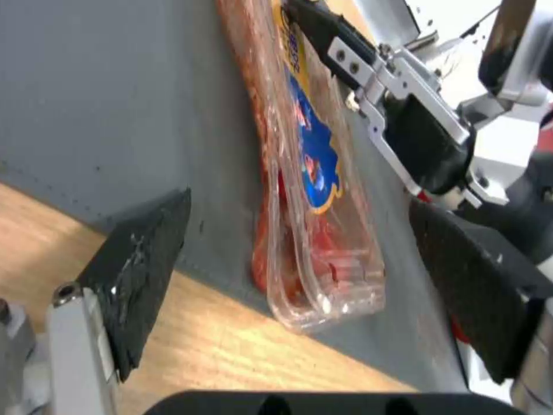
The surface at x=537, y=184 and the surface at x=174, y=202: which of them is farther from the lens?
surface at x=537, y=184
Camera-to-surface at x=219, y=66 range in centimetres? Just the number.
16.6
What's the depth to the surface at x=46, y=76 in centimetres? Just the number.
9.3
Would you say the surface at x=277, y=56 sits under 30 centimetres away from the camera? Answer yes or no.
yes
I want to know how far the surface at x=316, y=358 is from the camera. I need it in centimetres. Just the number.
15.9
Let me know the depth of the surface at x=53, y=195. I need it in centimetres. Just the number.
8.5
How long would a straight line from the surface at x=174, y=202 to the surface at x=316, y=358 be in centimetres? Just the number.
10.3
Tell me the distance between the surface at x=277, y=56 and the surface at x=219, y=66. I need it in centimetres. Just the number.
3.9
